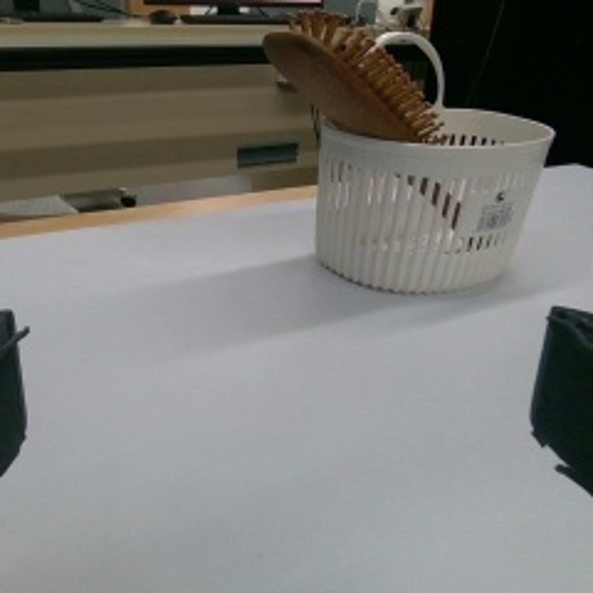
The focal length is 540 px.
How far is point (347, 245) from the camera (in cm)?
36.2
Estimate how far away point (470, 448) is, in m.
0.235
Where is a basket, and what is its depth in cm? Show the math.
Location: (421, 203)
Endpoints: (321, 136), (527, 207)
Size in pixels = √((527 - 321)² + (207 - 136)²) = 218 px
Real size ≈ 14.2 cm
Depth = focal length × real size / size in pixels = 540 × 14.2 / 218 = 35.2 cm
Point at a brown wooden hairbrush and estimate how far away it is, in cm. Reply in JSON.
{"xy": [327, 55], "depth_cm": 28.1}
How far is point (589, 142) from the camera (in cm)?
140.7
